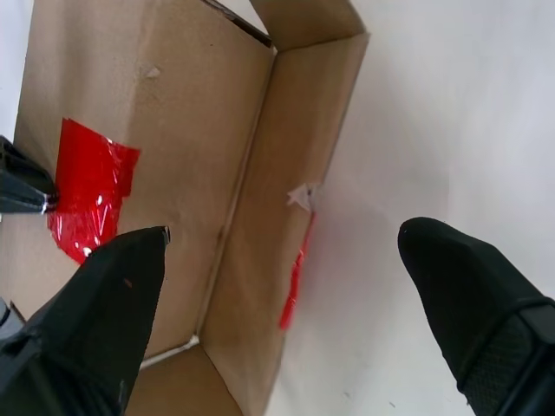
(1) From the camera, how far is the surface at column 35, row 63 (centimeters)?
Solution: Maybe 13.1 centimeters.
(2) Estimate the camera's range to the surface at column 67, row 190. [centimeters]
Solution: Around 12.5 centimeters.
(3) please estimate depth for the surface at column 452, row 181
[centimeters]
Solution: That's 12.0 centimeters.
(4) I need to know which is nearer the camera, the surface at column 234, row 224 or the surface at column 401, row 153.
Solution: The surface at column 401, row 153, I think.
(5) How far away from the viewer does the surface at column 486, row 217 sit (centimeters)?
Solution: The surface at column 486, row 217 sits about 11.5 centimeters away.
(6) How long would a straight line from the surface at column 401, row 153 to the surface at column 35, row 63 be (centimeters)?
Solution: Somewhere around 14.4 centimeters.
(7) Please determine how far apart the surface at column 238, row 122 and the surface at column 234, row 224 are. [centimeters]
Solution: My estimate is 5.1 centimeters.
